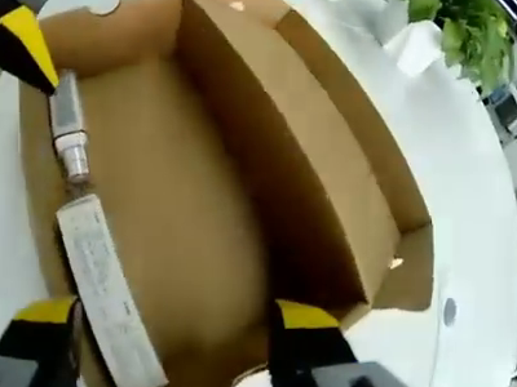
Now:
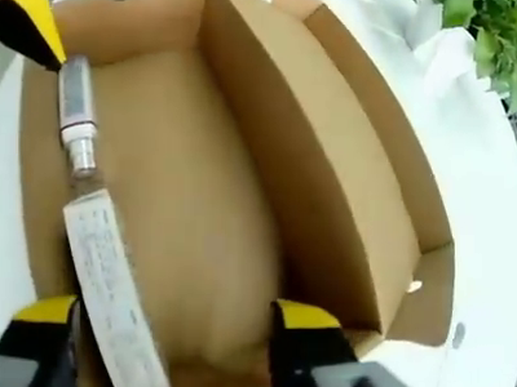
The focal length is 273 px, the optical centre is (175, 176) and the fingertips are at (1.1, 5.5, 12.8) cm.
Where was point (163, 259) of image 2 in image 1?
[153, 254]
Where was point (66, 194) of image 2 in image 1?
[62, 198]
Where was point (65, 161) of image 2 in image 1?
[60, 168]
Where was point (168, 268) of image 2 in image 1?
[158, 261]
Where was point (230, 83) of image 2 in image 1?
[209, 88]
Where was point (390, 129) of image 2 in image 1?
[362, 122]
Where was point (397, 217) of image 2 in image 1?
[374, 205]
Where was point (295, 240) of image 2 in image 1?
[278, 230]
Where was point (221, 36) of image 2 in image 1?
[198, 46]
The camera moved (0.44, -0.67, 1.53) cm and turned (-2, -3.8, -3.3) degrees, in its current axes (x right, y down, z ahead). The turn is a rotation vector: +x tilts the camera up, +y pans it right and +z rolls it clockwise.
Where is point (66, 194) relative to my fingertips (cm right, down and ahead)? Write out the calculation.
In image 1: (62, 198)
Lens distortion: too large to triangulate
Estimated depth ≈ 18.0 cm
Right of the camera ≈ -7.6 cm
Down from the camera ≈ 1.2 cm
Offset = (right, down, depth) - fingertips = (-7.6, 1.2, 18.0) - (1.1, 5.5, 12.8) = (-8.7, -4.3, 5.2) cm
Between the fingers? no
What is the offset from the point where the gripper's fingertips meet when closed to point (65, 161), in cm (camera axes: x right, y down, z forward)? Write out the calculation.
In image 1: (60, 168)
Lens distortion: too large to triangulate
Estimated depth ≈ 19.8 cm
Right of the camera ≈ -8.5 cm
Down from the camera ≈ -1.1 cm
Offset = (right, down, depth) - fingertips = (-8.5, -1.1, 19.8) - (1.1, 5.5, 12.8) = (-9.6, -6.6, 7.0) cm
Between the fingers? no
